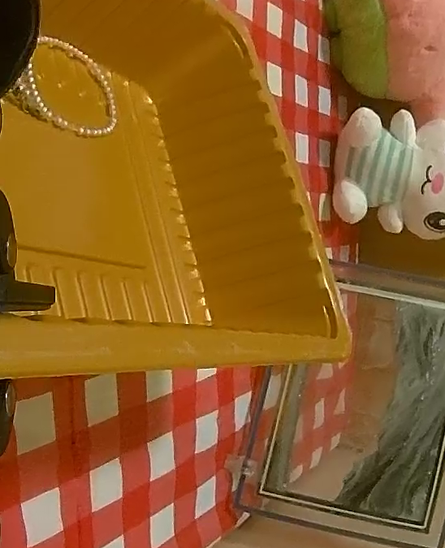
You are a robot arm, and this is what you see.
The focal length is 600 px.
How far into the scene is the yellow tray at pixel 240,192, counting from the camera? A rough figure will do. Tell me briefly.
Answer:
It's 31 cm away.
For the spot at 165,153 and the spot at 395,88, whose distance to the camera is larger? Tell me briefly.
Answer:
The spot at 395,88, I'd say.
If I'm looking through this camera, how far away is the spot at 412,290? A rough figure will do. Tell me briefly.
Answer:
Estimated at 48 cm.
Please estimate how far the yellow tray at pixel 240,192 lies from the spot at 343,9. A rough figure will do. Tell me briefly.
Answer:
Looks like 35 cm.
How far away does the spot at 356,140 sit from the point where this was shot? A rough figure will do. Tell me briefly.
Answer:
About 56 cm from the camera.
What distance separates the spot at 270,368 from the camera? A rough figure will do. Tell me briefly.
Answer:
The spot at 270,368 sits about 49 cm away.
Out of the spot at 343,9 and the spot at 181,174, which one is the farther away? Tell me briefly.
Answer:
I'd go with the spot at 343,9.
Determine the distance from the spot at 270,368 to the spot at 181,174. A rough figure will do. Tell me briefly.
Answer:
Approximately 21 cm.
